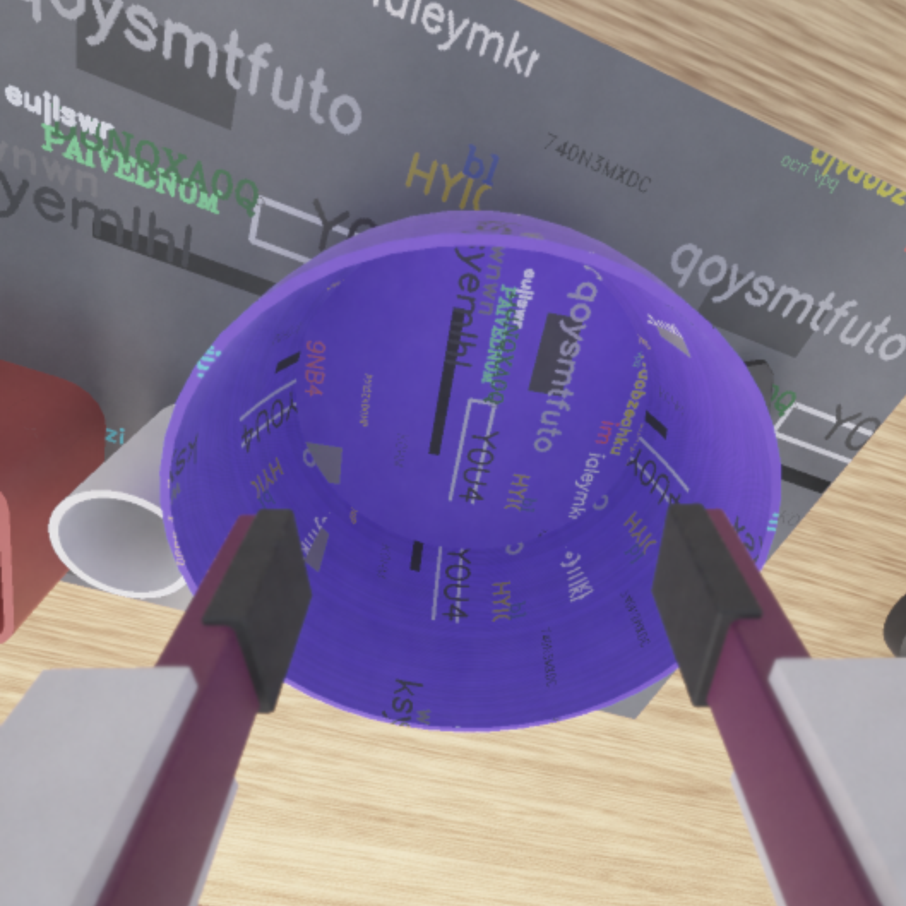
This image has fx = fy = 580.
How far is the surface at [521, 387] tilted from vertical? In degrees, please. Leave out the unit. 90
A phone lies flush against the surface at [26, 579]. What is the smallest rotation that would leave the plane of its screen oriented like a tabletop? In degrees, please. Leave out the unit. 90
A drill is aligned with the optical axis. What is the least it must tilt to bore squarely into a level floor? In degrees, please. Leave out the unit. 31
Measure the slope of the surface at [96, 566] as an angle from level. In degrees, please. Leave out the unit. 89
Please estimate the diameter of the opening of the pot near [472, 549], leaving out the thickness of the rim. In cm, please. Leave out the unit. 19.5
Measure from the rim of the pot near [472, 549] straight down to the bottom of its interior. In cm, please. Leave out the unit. 10.0
